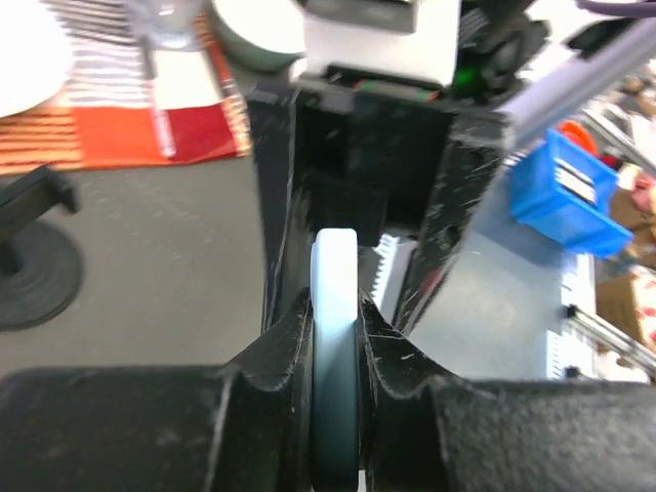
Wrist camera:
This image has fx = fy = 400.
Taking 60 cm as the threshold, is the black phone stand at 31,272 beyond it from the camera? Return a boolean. false
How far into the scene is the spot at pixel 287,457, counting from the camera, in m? approx. 0.064 m
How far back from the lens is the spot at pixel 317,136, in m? approx. 0.172 m
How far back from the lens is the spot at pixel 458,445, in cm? approx. 3.1 cm
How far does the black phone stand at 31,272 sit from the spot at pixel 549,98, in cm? approx. 77.9 cm
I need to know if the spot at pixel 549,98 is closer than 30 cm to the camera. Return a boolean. false
